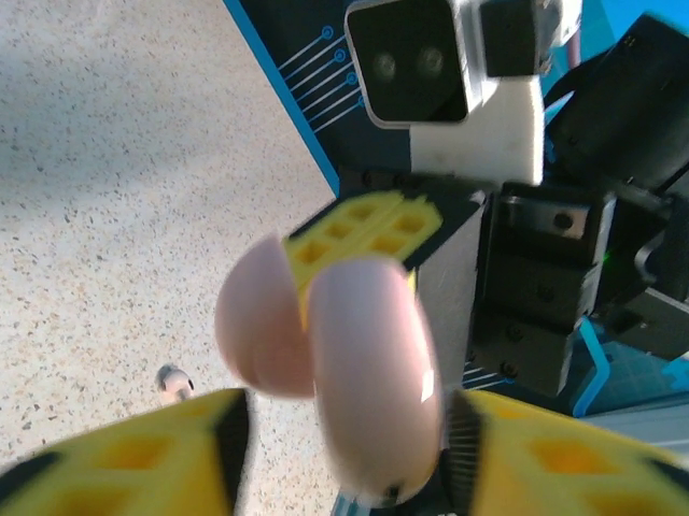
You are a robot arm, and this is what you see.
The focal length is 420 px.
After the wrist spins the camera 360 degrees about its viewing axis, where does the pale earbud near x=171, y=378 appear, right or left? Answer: left
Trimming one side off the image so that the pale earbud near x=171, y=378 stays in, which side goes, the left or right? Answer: right
